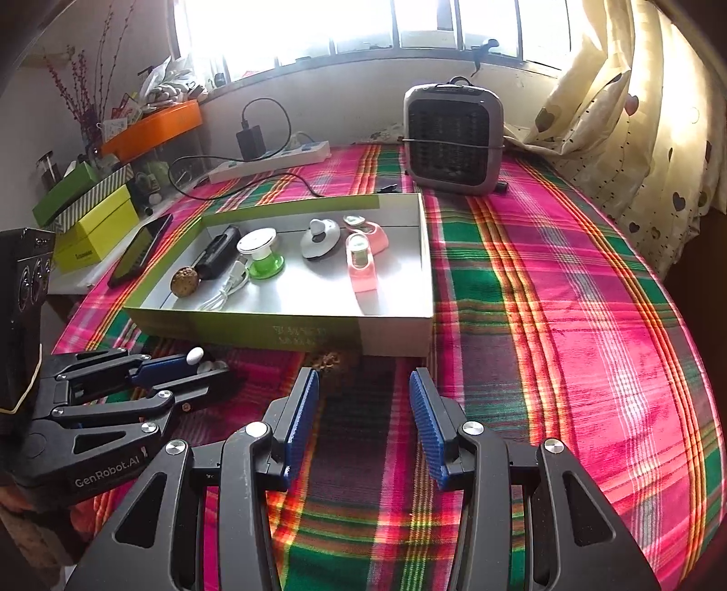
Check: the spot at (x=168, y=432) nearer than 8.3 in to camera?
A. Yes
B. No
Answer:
A.
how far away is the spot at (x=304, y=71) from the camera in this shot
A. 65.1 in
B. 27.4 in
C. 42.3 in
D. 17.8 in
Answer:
D.
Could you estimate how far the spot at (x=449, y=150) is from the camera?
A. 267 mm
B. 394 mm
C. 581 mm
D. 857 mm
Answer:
A.
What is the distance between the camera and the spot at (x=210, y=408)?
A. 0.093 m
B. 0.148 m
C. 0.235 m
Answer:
B.
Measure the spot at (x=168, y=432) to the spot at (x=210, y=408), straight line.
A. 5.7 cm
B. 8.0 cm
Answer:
A.
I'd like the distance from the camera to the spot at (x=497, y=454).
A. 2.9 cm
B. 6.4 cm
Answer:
B.
